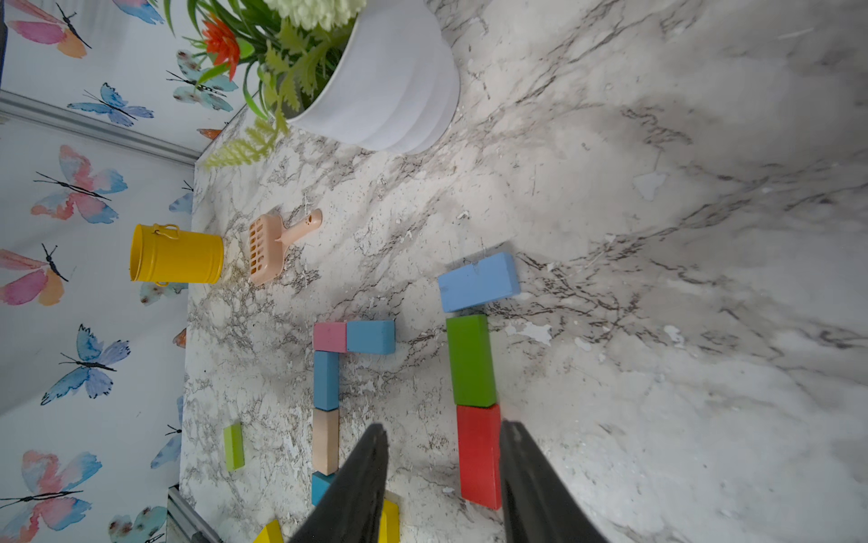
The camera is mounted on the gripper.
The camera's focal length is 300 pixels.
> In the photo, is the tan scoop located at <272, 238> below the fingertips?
nope
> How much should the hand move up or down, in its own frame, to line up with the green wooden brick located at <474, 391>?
down by 8.3 cm
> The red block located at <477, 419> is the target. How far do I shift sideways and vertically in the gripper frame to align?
right by 2.8 cm / down by 9.7 cm
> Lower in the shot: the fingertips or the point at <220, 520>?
the point at <220, 520>
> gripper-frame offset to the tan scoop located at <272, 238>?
left by 23.3 cm / down by 6.6 cm / forward by 33.6 cm
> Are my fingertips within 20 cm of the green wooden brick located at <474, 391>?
yep
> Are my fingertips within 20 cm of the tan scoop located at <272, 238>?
nope
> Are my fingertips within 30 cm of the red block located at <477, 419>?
yep
